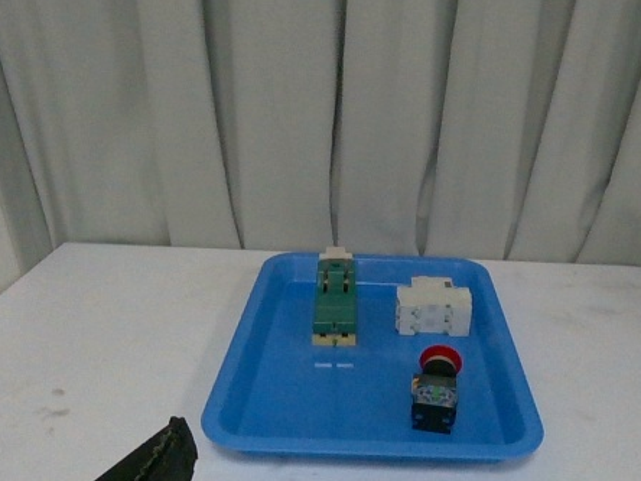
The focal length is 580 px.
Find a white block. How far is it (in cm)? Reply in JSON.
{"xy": [432, 306], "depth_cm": 58.7}
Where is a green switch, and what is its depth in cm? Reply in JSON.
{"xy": [335, 299], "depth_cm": 59.6}
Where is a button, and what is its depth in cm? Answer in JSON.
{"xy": [436, 386], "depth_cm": 47.7}
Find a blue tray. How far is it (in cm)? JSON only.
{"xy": [266, 408], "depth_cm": 50.0}
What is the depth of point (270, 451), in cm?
41.9
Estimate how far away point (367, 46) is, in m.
0.61
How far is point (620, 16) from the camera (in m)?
0.60
